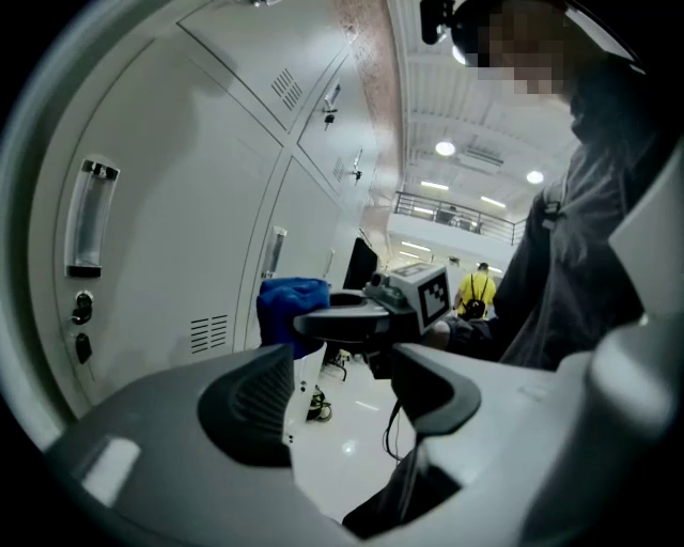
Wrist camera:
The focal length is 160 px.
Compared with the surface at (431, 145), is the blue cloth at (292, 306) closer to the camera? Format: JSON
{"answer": true}
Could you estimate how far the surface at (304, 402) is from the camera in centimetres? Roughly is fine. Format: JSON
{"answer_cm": 69}
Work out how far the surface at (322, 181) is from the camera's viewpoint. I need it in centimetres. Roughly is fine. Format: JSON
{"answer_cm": 38}
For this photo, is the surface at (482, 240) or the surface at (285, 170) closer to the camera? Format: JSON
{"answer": "surface at (285, 170)"}
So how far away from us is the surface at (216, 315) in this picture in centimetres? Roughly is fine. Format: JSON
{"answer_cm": 21}
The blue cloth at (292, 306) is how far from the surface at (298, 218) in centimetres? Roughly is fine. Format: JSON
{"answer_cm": 26}
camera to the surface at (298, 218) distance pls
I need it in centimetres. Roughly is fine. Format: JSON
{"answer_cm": 35}
